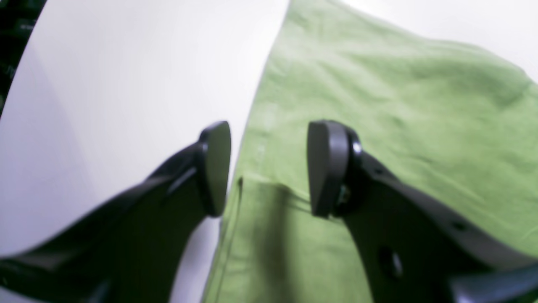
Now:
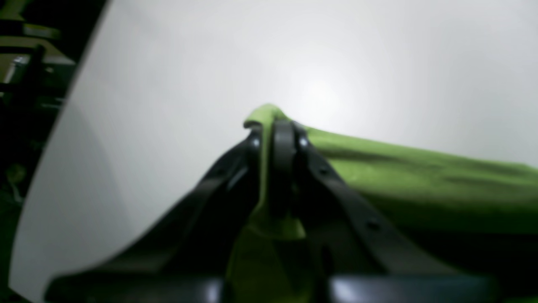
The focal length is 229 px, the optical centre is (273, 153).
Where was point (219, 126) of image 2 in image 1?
[217, 105]
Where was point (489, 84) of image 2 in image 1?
out of view
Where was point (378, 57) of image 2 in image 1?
[439, 33]
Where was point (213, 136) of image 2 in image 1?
[208, 118]
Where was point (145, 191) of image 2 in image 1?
[121, 180]
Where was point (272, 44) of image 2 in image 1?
out of view
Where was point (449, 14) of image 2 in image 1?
out of view
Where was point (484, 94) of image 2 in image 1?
out of view
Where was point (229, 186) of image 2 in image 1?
on the gripper
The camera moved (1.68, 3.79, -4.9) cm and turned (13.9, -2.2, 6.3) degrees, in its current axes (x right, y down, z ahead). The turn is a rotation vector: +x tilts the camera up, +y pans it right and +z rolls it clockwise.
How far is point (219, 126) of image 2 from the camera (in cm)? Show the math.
Same point in image 1: (217, 105)
Lens distortion: small
Corrected for the turn = (217, 105) rotated by (-13.9, 2.2, -6.3) degrees = (225, 167)
Shift in y = 167 - 126 = 41 px
Pixels from centre = 167 - 153 = 14 px
Depth = (focal length * move down - pixels from centre * move ahead) / shift = (229 * 3.79 - 14 * (-4.9)) / 41 = (867.91 - (-68.6)) / 41 = 936.51 / 41 = 22.8 cm
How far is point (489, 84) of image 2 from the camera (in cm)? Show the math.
Same point in image 1: out of view, so can't triangulate
Estimated depth ~ 21.4 cm
